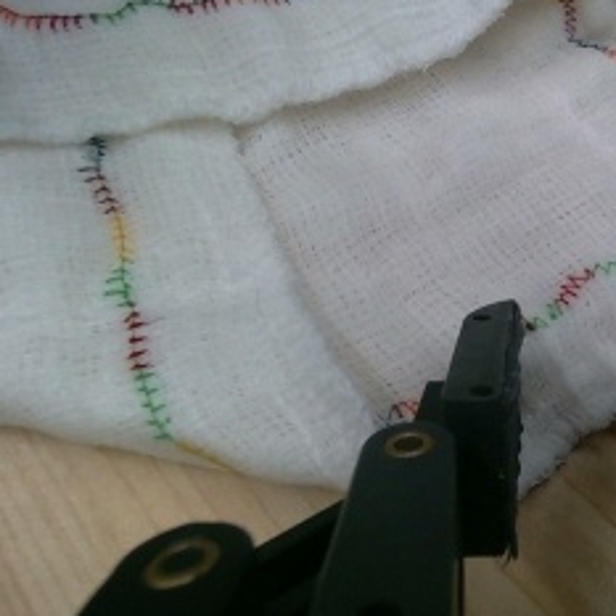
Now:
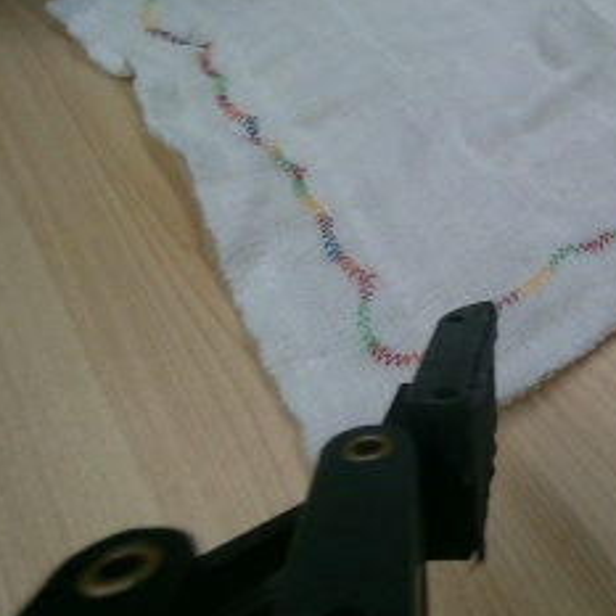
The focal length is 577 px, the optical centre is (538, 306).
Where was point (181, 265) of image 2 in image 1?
out of view
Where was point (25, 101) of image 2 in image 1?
out of view
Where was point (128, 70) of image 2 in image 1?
out of view
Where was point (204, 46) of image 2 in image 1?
out of view
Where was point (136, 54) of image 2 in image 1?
out of view
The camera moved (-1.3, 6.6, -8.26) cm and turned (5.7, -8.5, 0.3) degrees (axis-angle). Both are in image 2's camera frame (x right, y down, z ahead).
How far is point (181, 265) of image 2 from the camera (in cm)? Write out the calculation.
In image 1: out of view, so can't triangulate
Depth by eye ≈ 17.7 cm
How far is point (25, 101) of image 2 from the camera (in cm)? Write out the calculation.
In image 1: out of view, so can't triangulate
Depth by eye ≈ 21.7 cm
